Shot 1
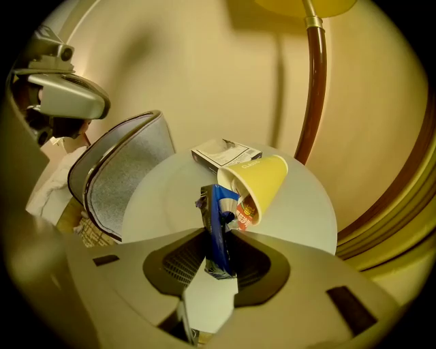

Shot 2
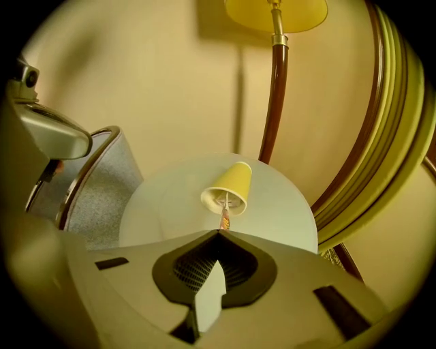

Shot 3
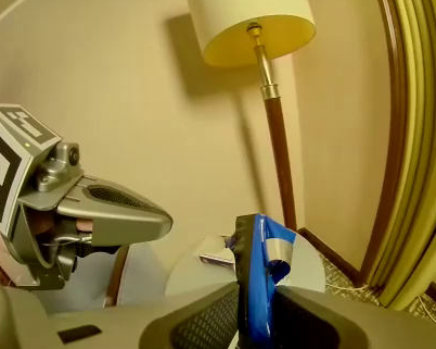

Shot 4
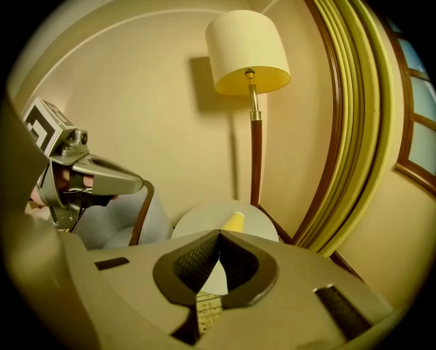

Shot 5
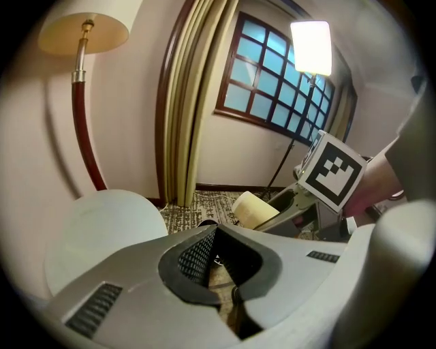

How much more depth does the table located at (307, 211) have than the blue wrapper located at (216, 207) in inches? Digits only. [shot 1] 2.1
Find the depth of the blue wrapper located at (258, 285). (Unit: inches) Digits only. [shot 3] 3.2
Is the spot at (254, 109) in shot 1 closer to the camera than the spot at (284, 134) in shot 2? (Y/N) Y
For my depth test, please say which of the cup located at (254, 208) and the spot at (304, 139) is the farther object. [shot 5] spot at (304, 139)
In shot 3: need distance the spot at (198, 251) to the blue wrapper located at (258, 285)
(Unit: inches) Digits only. 20.6
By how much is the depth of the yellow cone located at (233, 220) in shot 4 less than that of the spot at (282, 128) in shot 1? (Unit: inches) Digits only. 5.1
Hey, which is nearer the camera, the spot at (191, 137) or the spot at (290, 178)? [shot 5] spot at (191, 137)
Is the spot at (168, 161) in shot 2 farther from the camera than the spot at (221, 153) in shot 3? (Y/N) N
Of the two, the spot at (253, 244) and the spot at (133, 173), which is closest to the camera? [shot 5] spot at (253, 244)
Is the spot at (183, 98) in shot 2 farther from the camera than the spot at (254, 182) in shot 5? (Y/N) N
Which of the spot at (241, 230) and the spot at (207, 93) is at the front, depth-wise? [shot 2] spot at (241, 230)
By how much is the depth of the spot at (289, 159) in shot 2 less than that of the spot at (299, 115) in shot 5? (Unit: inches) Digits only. 12.4
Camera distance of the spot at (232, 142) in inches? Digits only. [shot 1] 11.6
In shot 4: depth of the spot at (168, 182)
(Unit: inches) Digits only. 31.1
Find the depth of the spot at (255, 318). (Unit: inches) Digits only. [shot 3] 2.7
